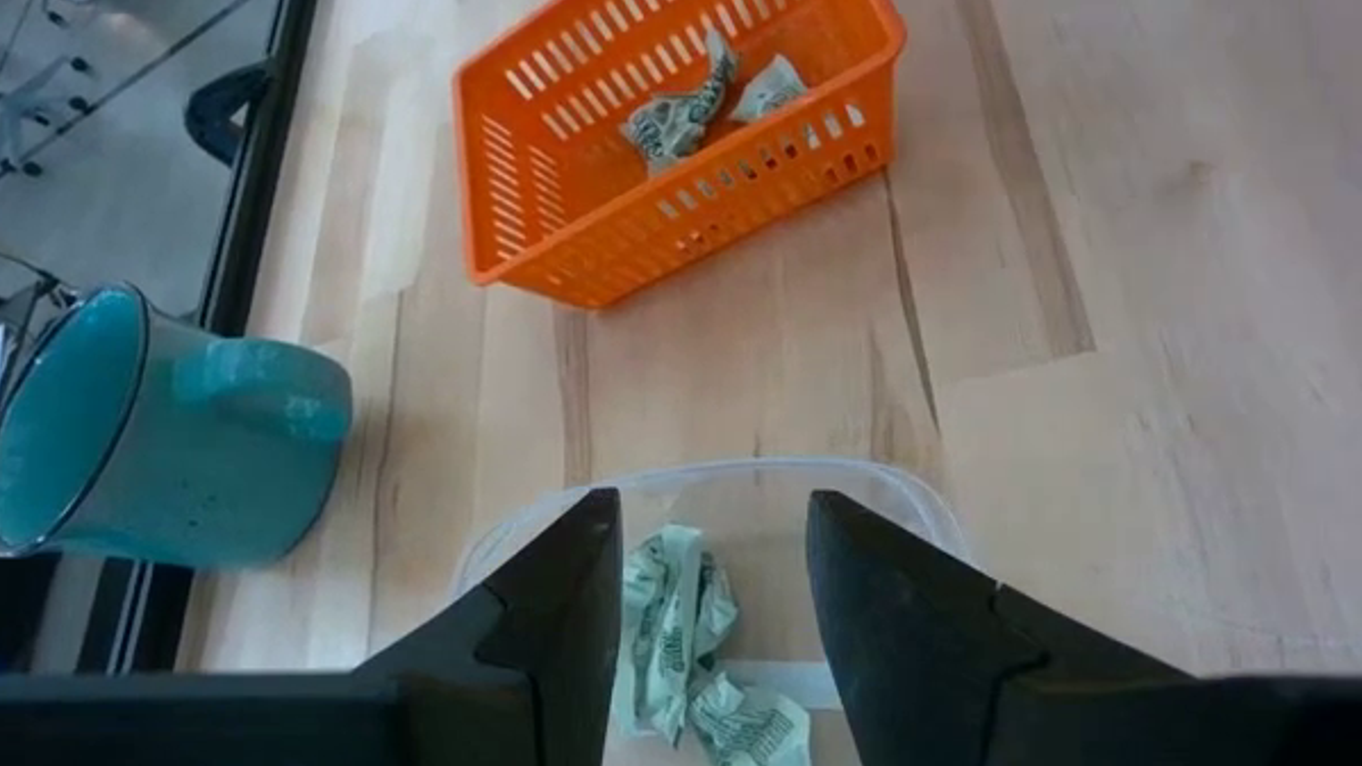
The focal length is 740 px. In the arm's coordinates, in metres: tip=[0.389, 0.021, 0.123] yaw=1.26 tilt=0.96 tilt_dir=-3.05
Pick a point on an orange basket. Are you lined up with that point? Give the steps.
Orange basket: at (585, 228)
Where the gripper would land if lowered straight down: (894, 646)
Gap right in the picture ≈ -0.062 m
Gap up in the picture ≈ 0.122 m
Picture right, in the arm's axes = (cos(yaw), sin(yaw)) = (cos(1.26), sin(1.26)) = (0.306, 0.952)
Picture up, in the arm's axes = (-sin(yaw), cos(yaw)) = (-0.952, 0.306)
Move = gap right * picture right + gap up * picture up = -0.062 * (0.306, 0.952) + 0.122 * (-0.952, 0.306) = (-0.135, -0.022) m
New position = tip + move = (0.389, 0.021) + (-0.135, -0.022) = (0.254, -0.001) m
Distance to move = sqrt((-0.135)^2 + (-0.022)^2) = 0.137 m
Lined up (within 0.02 m)? 0.137 >= 0.02, so no
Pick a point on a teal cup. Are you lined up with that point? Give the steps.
Teal cup: at (171, 430)
Where the gripper would land if lowered straight down: (894, 646)
Gap right in the picture ≈ -0.231 m
Gap up in the picture ≈ 0.082 m
Picture right, in the arm's axes = (cos(yaw), sin(yaw)) = (cos(1.26), sin(1.26)) = (0.306, 0.952)
Picture up, in the arm's axes = (-sin(yaw), cos(yaw)) = (-0.952, 0.306)
Move = gap right * picture right + gap up * picture up = -0.231 * (0.306, 0.952) + 0.082 * (-0.952, 0.306) = (-0.149, -0.195) m
New position = tip + move = (0.389, 0.021) + (-0.149, -0.195) = (0.240, -0.174) m
Distance to move = sqrt((-0.149)^2 + (-0.195)^2) = 0.245 m
Lined up (within 0.02 m)? 0.245 >= 0.02, so no
